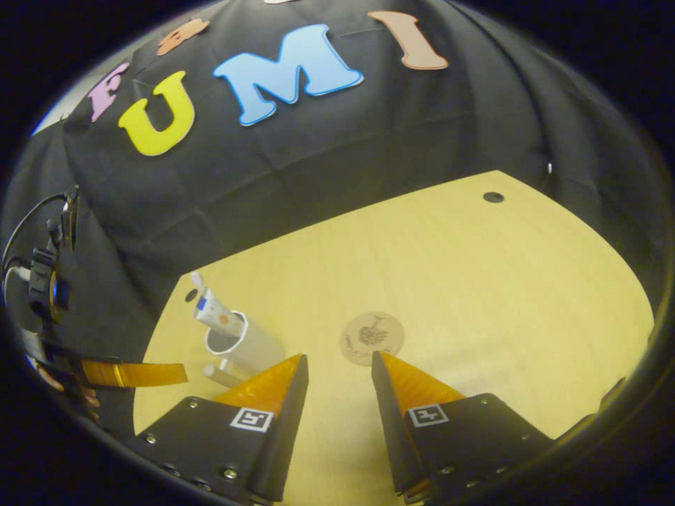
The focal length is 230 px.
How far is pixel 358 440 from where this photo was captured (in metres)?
0.153

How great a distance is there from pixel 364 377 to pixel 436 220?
345 mm

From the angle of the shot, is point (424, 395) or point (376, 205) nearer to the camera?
point (424, 395)

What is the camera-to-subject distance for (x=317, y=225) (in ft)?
1.893

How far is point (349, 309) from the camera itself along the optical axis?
31.2 centimetres

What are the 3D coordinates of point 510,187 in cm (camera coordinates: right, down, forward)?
(41.9, -19.4, 42.7)

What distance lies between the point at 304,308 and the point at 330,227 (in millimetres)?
264

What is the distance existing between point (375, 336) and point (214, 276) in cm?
46.9

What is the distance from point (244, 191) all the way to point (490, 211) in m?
0.606

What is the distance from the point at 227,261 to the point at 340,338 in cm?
45.7

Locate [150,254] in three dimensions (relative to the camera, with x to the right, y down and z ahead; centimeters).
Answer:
(-72.7, -1.9, 69.1)

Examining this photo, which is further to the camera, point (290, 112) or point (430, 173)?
point (430, 173)

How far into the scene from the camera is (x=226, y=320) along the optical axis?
21.3 centimetres

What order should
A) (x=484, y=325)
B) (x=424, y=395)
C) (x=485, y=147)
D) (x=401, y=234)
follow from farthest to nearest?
(x=485, y=147) > (x=401, y=234) > (x=484, y=325) > (x=424, y=395)

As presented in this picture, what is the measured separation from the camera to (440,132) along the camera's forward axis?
0.490 meters

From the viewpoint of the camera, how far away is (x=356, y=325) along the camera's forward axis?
0.933 ft

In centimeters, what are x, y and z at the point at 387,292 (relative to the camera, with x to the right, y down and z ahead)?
(7.1, 6.2, 31.6)

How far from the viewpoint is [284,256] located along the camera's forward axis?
50.2 cm

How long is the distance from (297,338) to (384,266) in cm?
18.4

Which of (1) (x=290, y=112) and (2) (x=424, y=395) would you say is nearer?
(2) (x=424, y=395)

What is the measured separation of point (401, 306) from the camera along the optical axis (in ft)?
0.944

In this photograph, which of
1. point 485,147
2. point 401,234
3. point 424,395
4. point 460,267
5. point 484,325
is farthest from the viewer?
point 485,147

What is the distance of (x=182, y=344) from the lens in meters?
0.368
